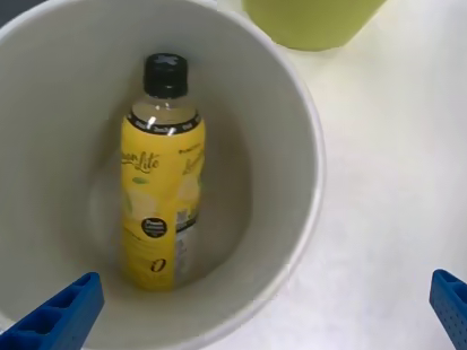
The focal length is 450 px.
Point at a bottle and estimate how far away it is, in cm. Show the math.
Pixel: (163, 141)
Edge pixels: (121, 171), (200, 171)
Size in pixels = 200 − 121 = 79 px
Real size ≈ 6.0 cm
Depth = focal length × real size ÷ size in pixels = 450 × 6.0 ÷ 79 = 34.2 cm
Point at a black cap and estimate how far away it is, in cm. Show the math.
Pixel: (161, 73)
Edge pixels: (165, 53), (165, 97)
Size in pixels = 97 − 53 = 44 px
Real size ≈ 3.1 cm
Depth = focal length × real size ÷ size in pixels = 450 × 3.1 ÷ 44 = 31.7 cm
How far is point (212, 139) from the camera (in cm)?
43.0
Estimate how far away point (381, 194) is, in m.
0.495
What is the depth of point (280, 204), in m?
0.318
